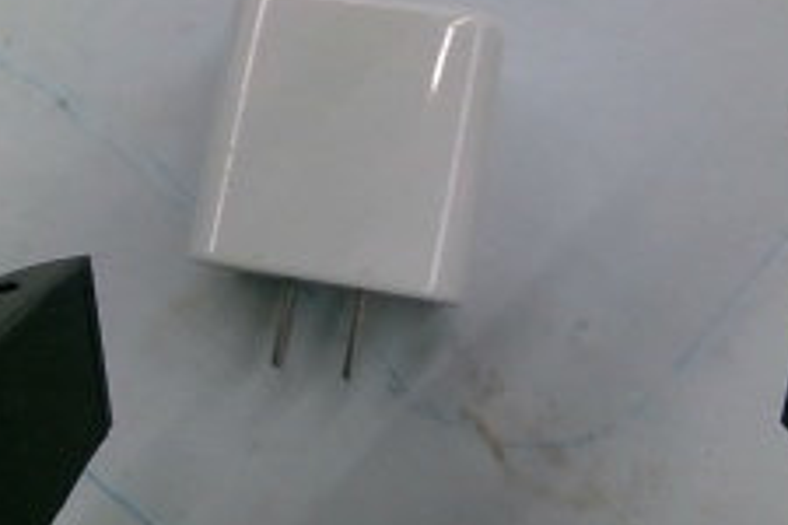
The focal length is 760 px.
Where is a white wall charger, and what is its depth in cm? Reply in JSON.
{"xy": [348, 152], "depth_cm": 12.8}
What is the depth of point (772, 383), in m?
0.14
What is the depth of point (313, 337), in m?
0.15
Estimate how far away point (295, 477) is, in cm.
14.7
